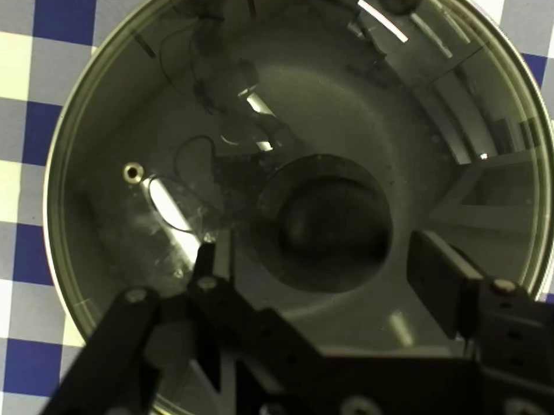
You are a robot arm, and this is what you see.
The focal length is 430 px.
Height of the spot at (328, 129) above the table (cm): 2.0
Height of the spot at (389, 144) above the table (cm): 2.5
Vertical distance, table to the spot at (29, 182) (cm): 0.0
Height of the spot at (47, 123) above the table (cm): 0.0
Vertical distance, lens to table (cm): 31.3
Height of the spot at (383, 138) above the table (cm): 2.3
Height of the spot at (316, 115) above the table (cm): 2.1
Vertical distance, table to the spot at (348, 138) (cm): 2.1
